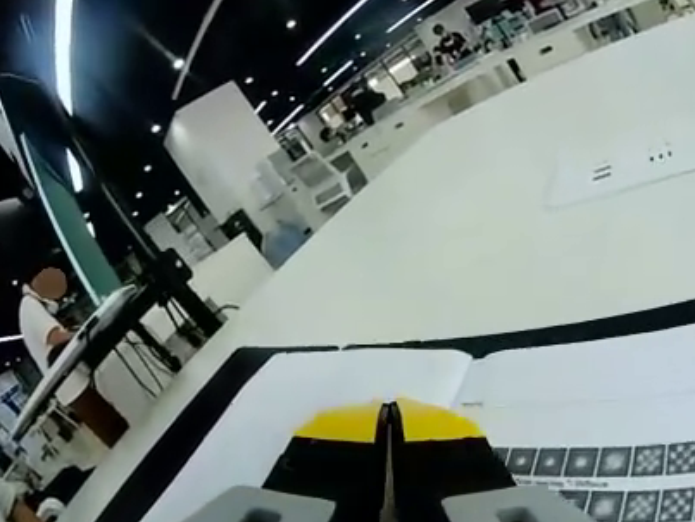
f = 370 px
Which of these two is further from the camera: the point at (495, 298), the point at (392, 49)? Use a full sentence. Of the point at (495, 298) and the point at (392, 49), the one farther from the camera is the point at (392, 49).
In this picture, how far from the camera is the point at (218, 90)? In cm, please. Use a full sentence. The z-distance from the camera to the point at (218, 90) is 433.8 centimetres.
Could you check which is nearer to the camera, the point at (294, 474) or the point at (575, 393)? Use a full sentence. Of the point at (294, 474) and the point at (575, 393), nearest the camera position is the point at (294, 474).
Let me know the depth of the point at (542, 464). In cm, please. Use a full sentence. From where the picture was taken, the point at (542, 464) is about 7.9 centimetres away.
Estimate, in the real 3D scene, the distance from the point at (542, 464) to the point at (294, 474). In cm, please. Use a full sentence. Going straight from the point at (542, 464) to the point at (294, 474) covers 6.7 centimetres.
